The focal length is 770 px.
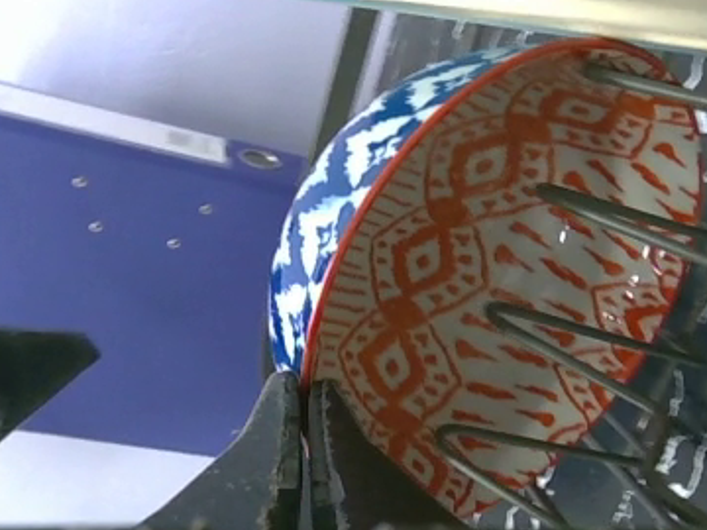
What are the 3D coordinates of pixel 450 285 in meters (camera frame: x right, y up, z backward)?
(0.022, -0.005, -0.180)

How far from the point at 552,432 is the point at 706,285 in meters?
0.081

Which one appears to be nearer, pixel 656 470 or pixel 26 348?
pixel 656 470

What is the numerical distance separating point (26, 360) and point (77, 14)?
15.15 inches

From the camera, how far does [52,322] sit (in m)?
0.550

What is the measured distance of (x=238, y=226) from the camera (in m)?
0.523

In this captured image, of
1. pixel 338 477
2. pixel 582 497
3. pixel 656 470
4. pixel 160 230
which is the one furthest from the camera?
pixel 160 230

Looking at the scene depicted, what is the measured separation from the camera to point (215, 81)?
61.6 cm

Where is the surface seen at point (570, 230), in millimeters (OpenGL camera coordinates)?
(51, 8, -185)

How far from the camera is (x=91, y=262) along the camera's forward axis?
52.2 cm

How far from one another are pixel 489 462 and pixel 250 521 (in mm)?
119

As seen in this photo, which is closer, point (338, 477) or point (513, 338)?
point (338, 477)

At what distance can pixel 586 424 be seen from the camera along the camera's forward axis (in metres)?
0.191

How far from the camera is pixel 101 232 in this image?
51.0cm

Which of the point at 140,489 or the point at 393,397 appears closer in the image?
the point at 393,397

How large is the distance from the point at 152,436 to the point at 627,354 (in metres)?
0.521

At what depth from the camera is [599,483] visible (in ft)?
0.851

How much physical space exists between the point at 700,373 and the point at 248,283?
369 millimetres

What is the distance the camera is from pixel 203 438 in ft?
2.134

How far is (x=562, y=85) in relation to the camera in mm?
168

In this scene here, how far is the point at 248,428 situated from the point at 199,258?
0.432 meters

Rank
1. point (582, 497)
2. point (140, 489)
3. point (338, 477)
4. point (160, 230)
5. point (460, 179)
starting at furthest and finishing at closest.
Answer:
point (140, 489), point (160, 230), point (582, 497), point (460, 179), point (338, 477)

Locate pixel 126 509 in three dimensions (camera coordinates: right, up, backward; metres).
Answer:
(-0.216, -0.233, -0.715)
